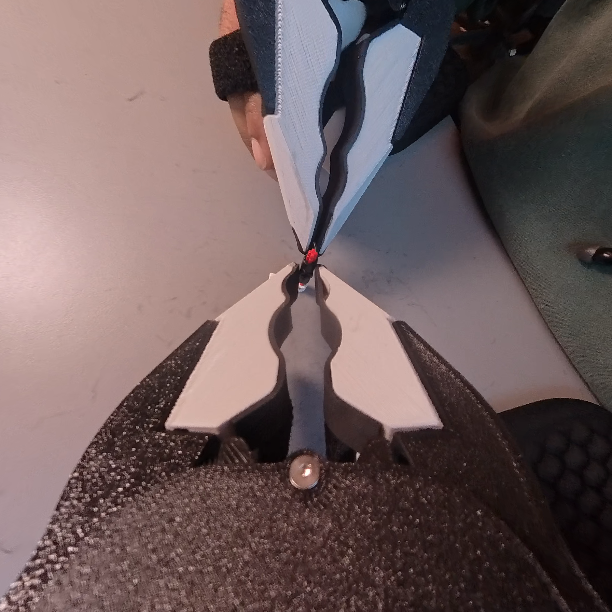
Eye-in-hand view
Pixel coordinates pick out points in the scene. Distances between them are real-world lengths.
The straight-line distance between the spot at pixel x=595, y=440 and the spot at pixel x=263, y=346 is 22.6 centimetres.
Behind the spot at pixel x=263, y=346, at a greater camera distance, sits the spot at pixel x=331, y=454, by 6.6 centimetres.
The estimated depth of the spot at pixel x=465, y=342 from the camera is 19.3 centimetres.
